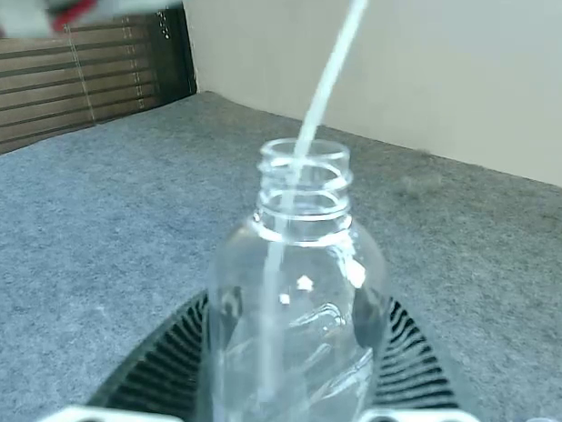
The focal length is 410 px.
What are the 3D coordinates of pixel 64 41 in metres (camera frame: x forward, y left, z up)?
(0.654, 0.339, 0.265)

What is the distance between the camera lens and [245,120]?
0.636 metres

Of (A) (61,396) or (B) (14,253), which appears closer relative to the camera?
(A) (61,396)

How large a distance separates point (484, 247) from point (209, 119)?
456 mm

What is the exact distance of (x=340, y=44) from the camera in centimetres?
53.2

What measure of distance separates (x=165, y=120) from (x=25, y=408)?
1.620ft

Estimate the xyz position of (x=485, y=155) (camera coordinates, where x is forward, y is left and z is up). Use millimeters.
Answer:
(456, -229, 63)

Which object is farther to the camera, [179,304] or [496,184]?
[496,184]

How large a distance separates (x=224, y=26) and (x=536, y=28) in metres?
0.459

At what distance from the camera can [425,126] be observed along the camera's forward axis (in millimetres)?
493

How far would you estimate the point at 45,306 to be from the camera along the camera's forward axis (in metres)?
0.315

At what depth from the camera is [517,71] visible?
15.90 inches

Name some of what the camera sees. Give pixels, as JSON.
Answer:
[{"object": "bottle", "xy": [300, 223]}]

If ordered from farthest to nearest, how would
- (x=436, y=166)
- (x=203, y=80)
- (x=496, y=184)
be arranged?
(x=203, y=80), (x=436, y=166), (x=496, y=184)

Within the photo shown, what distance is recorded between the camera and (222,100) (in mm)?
731

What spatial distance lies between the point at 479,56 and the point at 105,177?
44.1 centimetres

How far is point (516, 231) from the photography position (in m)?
0.354

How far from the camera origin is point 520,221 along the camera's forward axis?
36.6 cm
